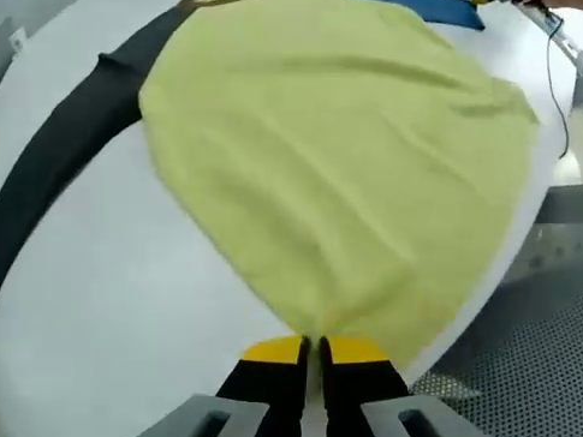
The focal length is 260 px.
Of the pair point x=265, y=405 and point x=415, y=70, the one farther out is point x=415, y=70.
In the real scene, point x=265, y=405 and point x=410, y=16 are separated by 38.9 centimetres, point to point.
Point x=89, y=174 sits 14.7 centimetres from the camera.
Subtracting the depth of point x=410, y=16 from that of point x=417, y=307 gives -9.5 centimetres.
